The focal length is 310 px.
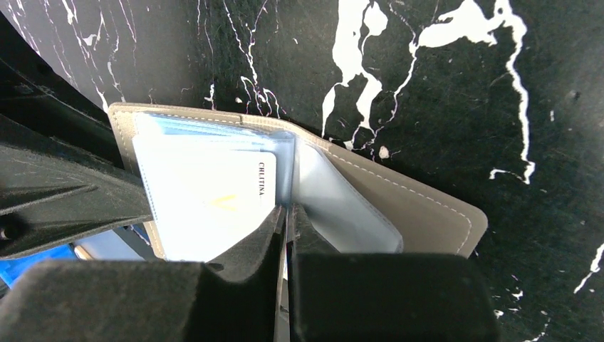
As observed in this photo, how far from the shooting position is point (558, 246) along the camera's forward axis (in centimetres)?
9.0

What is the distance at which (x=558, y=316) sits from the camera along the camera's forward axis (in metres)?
0.100

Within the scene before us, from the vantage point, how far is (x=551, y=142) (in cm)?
7.9

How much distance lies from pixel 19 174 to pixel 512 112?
0.178 m

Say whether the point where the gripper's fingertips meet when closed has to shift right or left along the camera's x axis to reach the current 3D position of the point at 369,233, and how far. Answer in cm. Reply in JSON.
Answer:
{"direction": "right", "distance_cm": 3.3}

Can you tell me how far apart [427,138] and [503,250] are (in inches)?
1.76

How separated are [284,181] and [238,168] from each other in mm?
20

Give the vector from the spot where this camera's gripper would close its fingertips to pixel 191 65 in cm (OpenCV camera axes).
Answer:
(-4.7, -7.1, 0.3)

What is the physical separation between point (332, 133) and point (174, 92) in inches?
4.01

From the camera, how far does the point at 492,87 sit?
0.082 meters

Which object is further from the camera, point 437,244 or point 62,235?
point 62,235

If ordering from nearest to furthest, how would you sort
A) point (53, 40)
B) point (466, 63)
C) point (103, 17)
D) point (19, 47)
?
point (466, 63) → point (19, 47) → point (103, 17) → point (53, 40)

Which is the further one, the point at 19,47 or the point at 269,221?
the point at 19,47

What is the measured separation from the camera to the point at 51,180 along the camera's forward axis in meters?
0.129

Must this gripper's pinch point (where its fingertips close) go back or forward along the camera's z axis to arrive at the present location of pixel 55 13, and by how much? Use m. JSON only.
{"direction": "forward", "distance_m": 0.066}

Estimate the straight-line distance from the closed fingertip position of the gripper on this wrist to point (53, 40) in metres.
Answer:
0.239

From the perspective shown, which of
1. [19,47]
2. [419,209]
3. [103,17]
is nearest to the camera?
[419,209]

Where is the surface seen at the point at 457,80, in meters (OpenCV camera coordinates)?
(0.043, -0.026, 0.086)

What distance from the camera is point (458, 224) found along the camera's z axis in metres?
0.104

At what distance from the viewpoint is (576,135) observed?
7.6cm

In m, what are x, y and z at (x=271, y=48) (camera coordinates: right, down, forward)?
(-0.012, -0.049, 0.119)

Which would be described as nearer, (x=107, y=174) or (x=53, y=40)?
(x=107, y=174)

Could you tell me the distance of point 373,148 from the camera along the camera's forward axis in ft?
0.368

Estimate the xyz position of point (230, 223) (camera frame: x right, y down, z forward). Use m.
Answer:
(-0.033, 0.022, 0.141)

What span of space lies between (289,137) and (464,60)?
0.228 feet

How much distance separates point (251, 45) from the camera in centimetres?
12.4

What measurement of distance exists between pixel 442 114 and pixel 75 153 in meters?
0.141
